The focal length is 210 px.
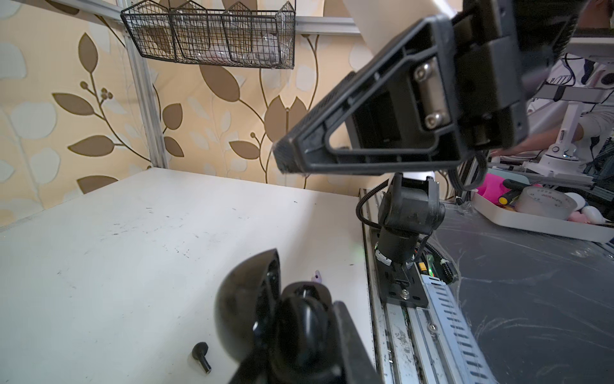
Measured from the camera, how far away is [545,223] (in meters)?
0.506

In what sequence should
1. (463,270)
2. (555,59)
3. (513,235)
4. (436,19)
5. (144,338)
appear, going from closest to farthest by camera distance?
1. (436,19)
2. (555,59)
3. (144,338)
4. (463,270)
5. (513,235)

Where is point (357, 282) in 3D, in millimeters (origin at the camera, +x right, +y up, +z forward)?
(85, -141, 358)

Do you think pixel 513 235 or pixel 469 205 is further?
pixel 469 205

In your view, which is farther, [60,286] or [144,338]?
[60,286]

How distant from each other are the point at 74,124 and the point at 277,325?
770 millimetres

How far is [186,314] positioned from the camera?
28.9cm

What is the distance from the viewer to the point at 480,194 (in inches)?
23.81

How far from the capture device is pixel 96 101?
580 mm

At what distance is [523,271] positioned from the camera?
40.2 cm

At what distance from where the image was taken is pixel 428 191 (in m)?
0.322

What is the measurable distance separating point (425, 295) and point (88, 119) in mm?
864

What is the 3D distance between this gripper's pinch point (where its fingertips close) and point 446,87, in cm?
11.5

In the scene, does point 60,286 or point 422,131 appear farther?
point 60,286

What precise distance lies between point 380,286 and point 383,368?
107mm

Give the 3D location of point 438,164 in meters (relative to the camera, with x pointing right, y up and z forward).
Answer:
(0.063, 0.012, 0.103)

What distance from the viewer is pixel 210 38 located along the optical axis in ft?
1.841

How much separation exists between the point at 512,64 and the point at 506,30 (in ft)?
0.044

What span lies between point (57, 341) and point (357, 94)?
404 mm

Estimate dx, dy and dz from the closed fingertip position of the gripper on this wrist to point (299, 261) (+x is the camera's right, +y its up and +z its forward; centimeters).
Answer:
(-1.3, -6.8, 29.7)

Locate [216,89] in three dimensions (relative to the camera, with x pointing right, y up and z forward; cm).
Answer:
(-28.6, 30.1, 67.6)

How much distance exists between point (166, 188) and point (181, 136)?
0.782ft

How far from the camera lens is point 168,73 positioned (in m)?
0.683

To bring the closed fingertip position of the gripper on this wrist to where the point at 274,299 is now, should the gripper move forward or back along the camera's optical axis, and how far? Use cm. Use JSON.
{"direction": "back", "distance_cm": 2.1}

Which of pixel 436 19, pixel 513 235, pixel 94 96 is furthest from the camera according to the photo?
pixel 94 96

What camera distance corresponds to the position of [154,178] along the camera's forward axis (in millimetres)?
662

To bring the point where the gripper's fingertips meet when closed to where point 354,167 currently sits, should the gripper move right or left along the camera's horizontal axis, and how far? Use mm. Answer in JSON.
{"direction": "right", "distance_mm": 23}
